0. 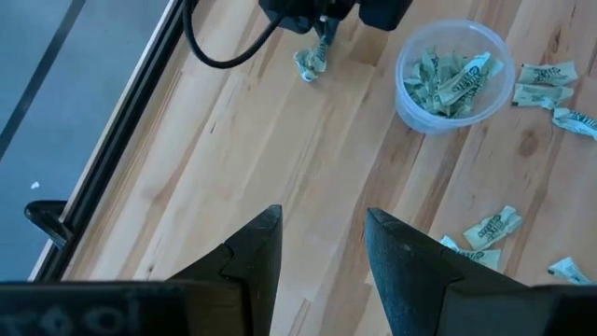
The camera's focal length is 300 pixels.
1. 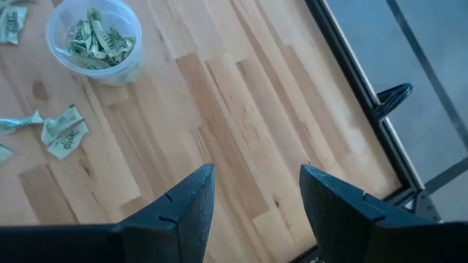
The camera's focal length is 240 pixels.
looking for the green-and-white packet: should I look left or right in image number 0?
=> right
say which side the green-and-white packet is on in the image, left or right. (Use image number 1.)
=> left
